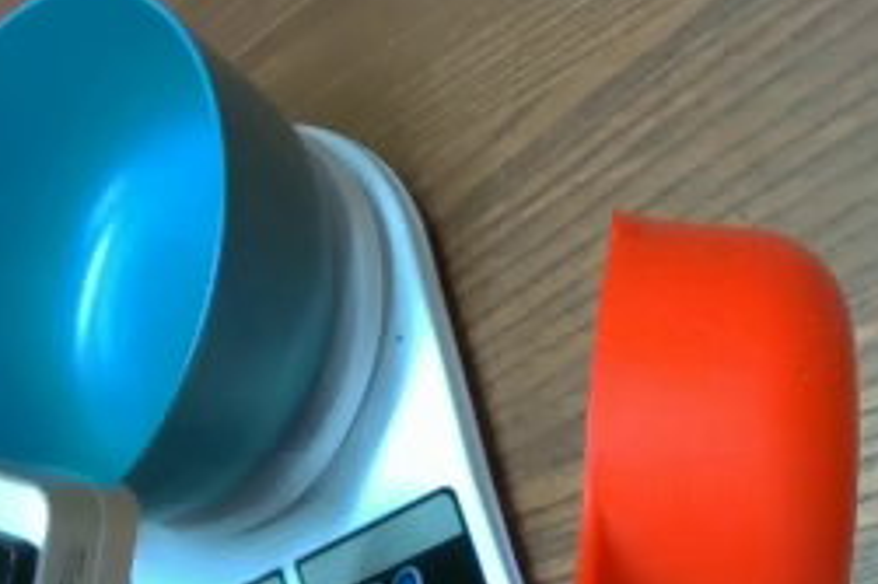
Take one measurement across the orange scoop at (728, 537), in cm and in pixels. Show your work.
Real size ≈ 2.6 cm
Edges: (581, 522), (852, 550)
Apparent size = √((852 − 581)² + (550 − 522)²) = 272 px
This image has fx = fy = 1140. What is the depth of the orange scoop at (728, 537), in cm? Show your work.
Distance from the camera = focal length × real size / apparent size = 1140 × 2.6 / 272 = 10.9 cm
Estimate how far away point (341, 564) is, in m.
0.360
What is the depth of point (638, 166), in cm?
35.1
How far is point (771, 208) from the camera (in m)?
0.326
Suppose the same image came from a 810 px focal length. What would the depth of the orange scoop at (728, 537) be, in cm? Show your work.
Distance from the camera = focal length × real size / apparent size = 810 × 2.6 / 272 = 7.7 cm
